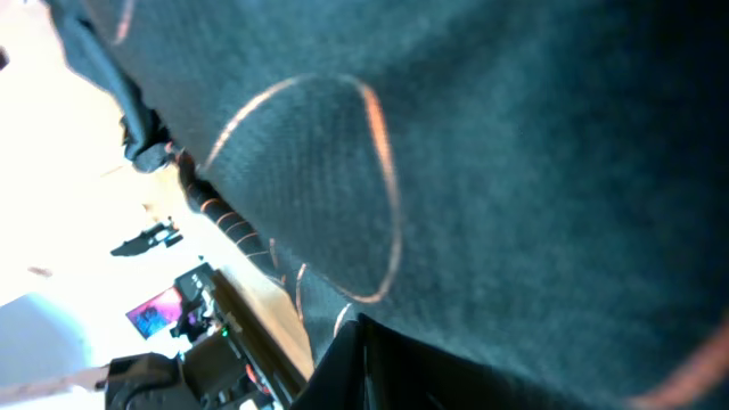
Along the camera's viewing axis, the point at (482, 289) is 2.6 inches out.
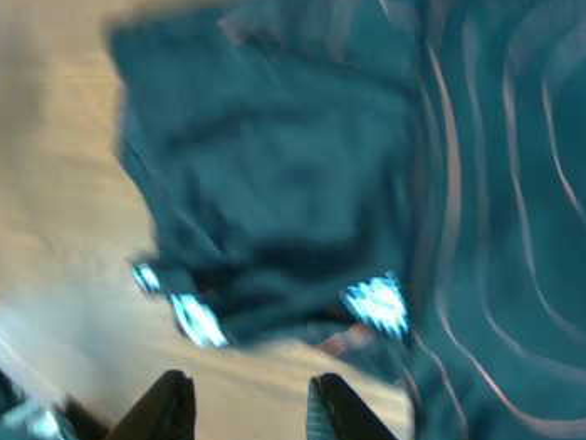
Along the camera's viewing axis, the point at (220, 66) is 9.4 inches out.
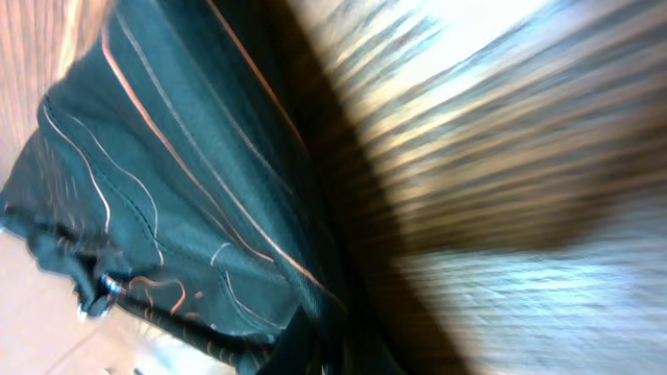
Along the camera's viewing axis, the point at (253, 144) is 3.1 inches out.
